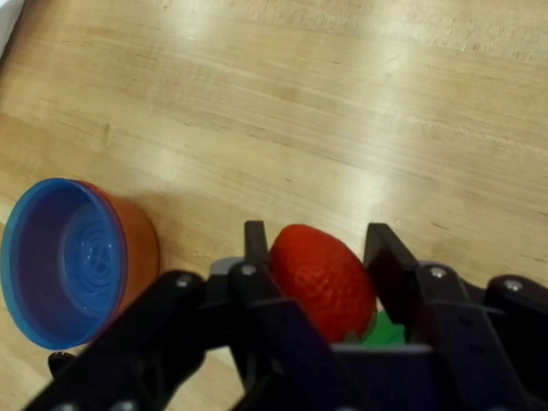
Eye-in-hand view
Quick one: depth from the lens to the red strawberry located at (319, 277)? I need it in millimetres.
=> Roughly 146 mm from the viewpoint.
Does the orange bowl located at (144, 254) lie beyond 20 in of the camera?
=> No.
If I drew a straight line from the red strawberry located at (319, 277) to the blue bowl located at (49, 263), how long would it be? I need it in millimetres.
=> It's about 272 mm.
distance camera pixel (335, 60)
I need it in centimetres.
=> Somewhere near 27.3 cm.
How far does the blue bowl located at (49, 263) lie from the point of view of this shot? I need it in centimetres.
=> It's 33.0 cm away.
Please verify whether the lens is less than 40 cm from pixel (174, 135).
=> Yes.
